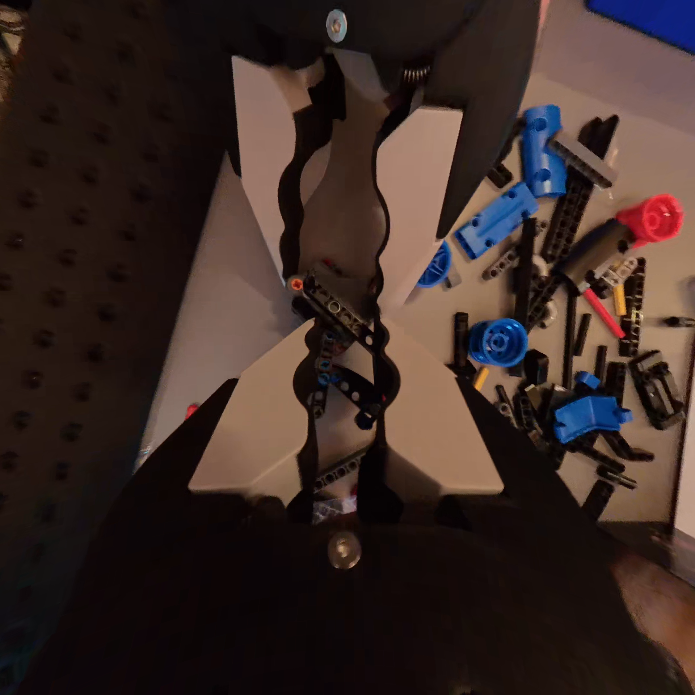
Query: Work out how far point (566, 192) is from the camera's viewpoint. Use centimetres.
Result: About 19.7 centimetres from the camera.
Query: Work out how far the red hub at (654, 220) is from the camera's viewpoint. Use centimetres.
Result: The depth is 20.0 centimetres.
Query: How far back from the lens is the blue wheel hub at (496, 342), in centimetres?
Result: That's 19.4 centimetres.
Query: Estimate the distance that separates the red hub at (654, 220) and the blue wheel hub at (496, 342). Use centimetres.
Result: 14.0 centimetres or so.
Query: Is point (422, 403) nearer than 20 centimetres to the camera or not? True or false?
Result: true
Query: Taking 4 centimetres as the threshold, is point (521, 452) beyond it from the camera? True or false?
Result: true
